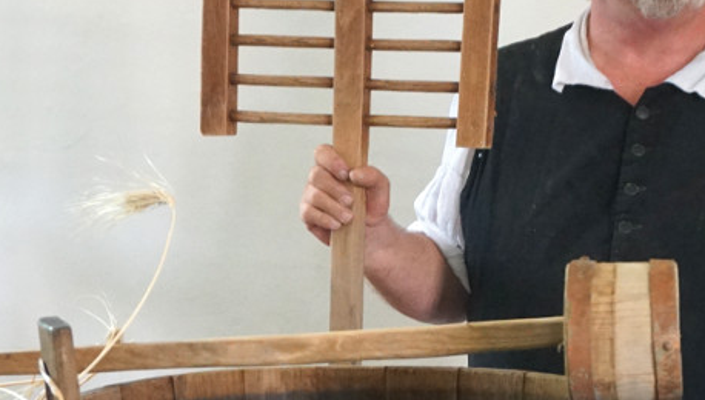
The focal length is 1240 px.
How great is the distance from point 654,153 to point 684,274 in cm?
20

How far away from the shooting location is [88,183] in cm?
263

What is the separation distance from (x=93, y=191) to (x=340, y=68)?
108 centimetres

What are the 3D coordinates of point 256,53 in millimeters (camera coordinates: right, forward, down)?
(-204, 2618, -312)

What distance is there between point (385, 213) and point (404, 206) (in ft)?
2.76

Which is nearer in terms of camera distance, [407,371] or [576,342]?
[576,342]

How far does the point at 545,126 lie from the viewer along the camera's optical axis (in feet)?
6.82

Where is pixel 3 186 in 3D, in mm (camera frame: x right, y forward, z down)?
(-746, 2617, -28)

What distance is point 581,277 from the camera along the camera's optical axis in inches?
42.0

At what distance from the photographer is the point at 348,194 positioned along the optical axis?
1686 mm

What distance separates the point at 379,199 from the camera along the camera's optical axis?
1.79 metres

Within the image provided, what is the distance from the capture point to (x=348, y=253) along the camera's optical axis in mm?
1703

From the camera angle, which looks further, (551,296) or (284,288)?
(284,288)

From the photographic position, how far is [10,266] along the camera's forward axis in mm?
2629

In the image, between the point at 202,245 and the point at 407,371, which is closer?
the point at 407,371

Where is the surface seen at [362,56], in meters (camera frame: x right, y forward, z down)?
(0.01, 1.70, -0.20)

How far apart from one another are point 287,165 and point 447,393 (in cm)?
130

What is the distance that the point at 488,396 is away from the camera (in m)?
1.38

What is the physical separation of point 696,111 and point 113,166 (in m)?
1.24

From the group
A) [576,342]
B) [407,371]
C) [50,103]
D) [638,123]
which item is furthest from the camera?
[50,103]

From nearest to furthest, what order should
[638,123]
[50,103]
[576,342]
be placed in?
[576,342], [638,123], [50,103]

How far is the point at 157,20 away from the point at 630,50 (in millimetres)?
1034

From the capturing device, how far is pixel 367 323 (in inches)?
106
